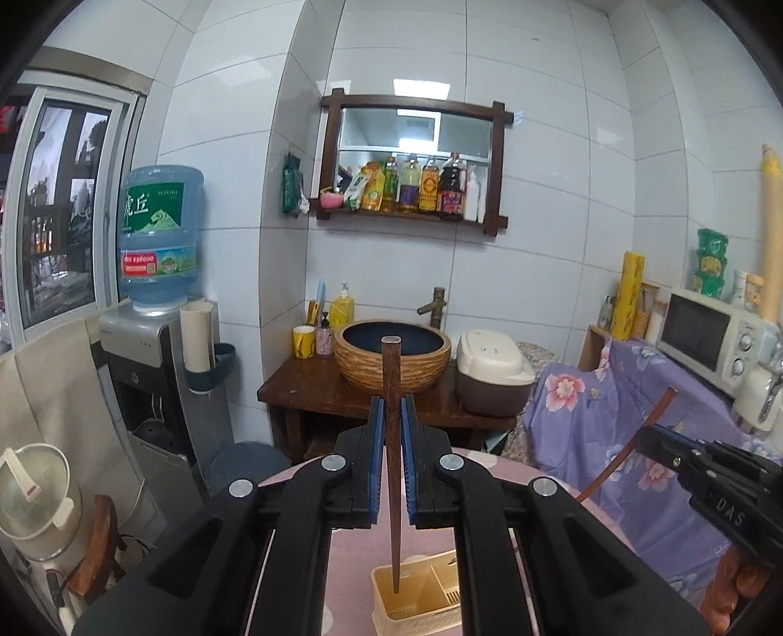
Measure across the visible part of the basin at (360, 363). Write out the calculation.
Physical span ~ 34.5 cm
Opposite edges: (335, 356), (449, 356)
Span in pixels = 449 - 335 = 114 px
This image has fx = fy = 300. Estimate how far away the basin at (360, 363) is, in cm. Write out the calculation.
Depth = focal length * physical span / span in pixels = 300 * 34.5 / 114 = 90.8 cm
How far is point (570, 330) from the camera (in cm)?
119.8
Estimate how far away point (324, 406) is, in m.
0.83
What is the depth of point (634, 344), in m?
0.87
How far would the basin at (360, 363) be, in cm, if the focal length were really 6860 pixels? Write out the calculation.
Depth = focal length * physical span / span in pixels = 6860 * 34.5 / 114 = 2076.1 cm
